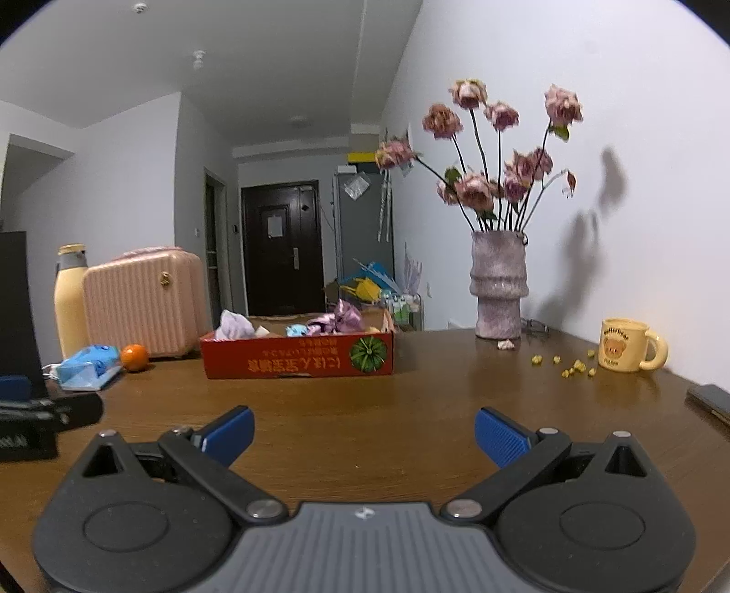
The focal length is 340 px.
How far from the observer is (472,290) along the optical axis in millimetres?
747

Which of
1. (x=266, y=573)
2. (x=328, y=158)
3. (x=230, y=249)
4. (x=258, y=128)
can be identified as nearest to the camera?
(x=266, y=573)

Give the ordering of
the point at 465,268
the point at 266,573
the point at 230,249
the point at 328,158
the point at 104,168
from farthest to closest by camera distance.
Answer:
the point at 328,158
the point at 230,249
the point at 104,168
the point at 465,268
the point at 266,573

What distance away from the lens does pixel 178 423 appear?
0.38m

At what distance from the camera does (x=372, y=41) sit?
6.015 feet

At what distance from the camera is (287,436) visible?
0.36m

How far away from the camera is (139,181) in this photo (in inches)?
94.09

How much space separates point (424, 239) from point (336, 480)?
2.01 m

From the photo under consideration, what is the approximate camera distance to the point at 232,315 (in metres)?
0.57

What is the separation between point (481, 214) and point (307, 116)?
12.382 ft

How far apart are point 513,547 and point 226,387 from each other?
0.53 metres

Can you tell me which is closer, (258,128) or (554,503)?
(554,503)

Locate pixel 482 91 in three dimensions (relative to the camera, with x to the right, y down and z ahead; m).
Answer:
(0.229, -0.469, 0.519)

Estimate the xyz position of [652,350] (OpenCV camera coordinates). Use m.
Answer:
(0.527, 0.039, 0.458)

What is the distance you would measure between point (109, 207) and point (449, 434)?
3.47 meters

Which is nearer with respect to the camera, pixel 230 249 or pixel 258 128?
pixel 258 128

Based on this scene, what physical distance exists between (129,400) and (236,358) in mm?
202

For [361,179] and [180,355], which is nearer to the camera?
[180,355]

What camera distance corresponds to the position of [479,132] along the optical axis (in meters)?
1.11

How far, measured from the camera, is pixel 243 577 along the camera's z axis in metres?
0.04

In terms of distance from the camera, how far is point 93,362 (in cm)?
47.2

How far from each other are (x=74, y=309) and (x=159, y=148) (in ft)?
8.65

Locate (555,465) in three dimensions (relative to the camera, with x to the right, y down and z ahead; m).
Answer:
(0.049, 0.035, 0.073)
